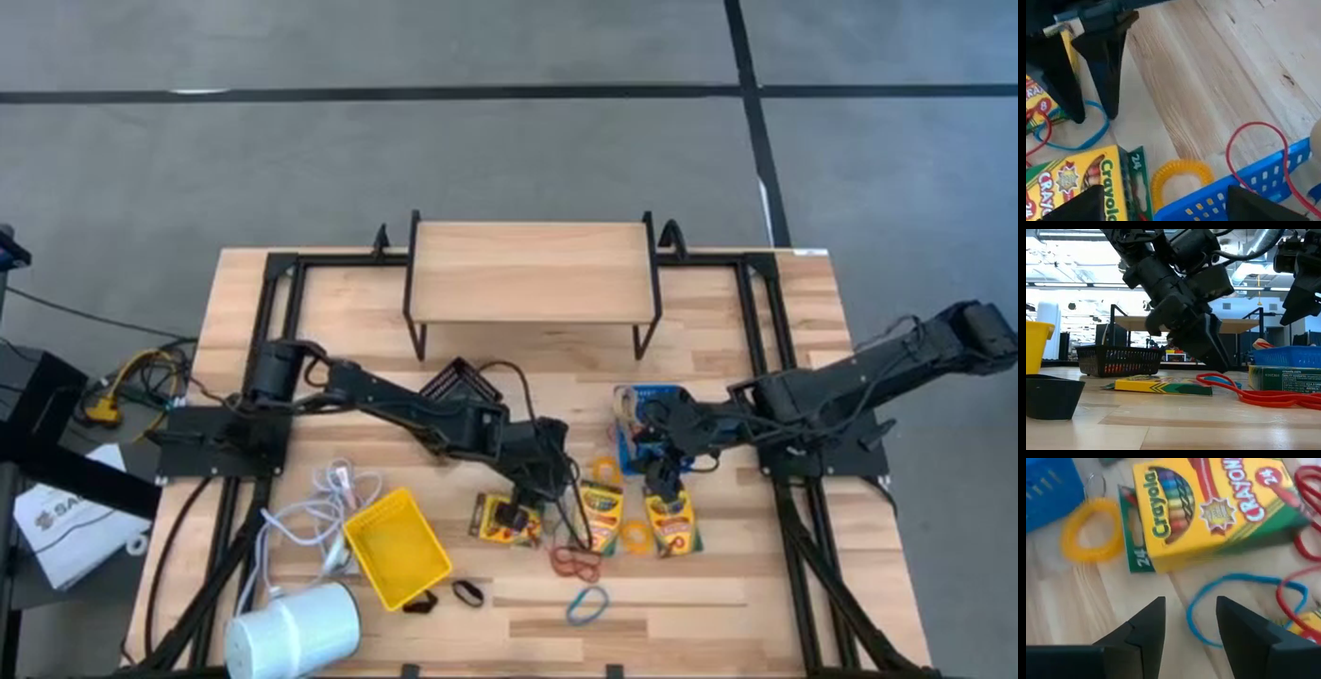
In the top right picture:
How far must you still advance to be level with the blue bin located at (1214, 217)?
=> 71 millimetres
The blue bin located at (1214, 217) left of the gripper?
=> no
